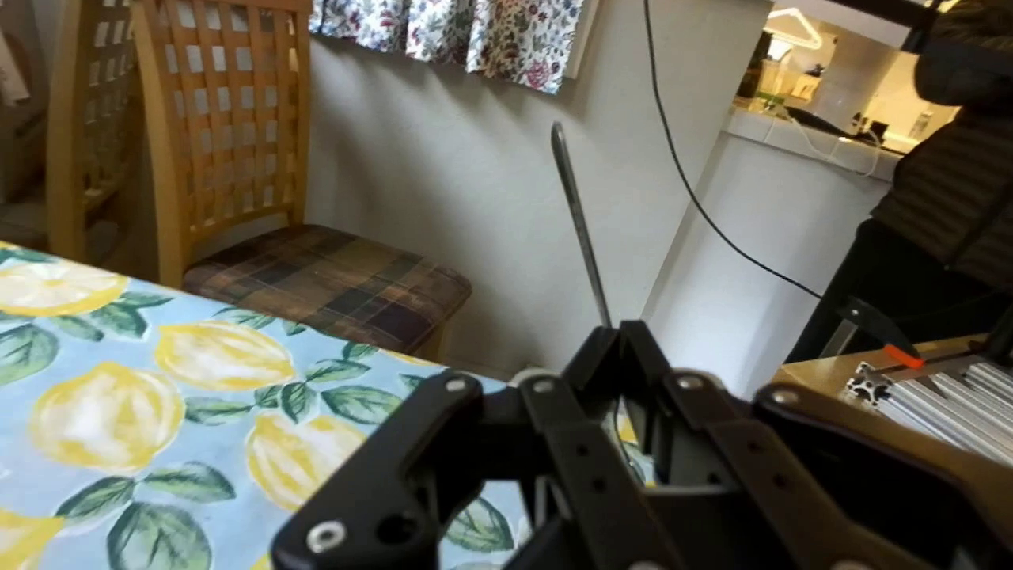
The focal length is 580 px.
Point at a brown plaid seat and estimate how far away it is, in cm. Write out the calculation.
Position in the image: (333, 285)
Opposite edges: (223, 249), (451, 317)
Apparent span = √((451 - 223)² + (317 - 249)²) = 238 px
Actual span ≈ 45.0 cm
Distance from the camera = focal length · actual span / apparent span = 580 · 45.0 / 238 = 109.7 cm
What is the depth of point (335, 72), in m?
1.26
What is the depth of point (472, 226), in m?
1.40
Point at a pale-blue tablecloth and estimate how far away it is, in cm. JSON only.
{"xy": [226, 442], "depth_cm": 31.7}
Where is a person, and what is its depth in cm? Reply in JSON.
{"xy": [925, 217], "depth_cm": 101.8}
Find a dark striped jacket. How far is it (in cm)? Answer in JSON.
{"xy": [962, 171], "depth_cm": 97.4}
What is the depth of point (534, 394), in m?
0.12
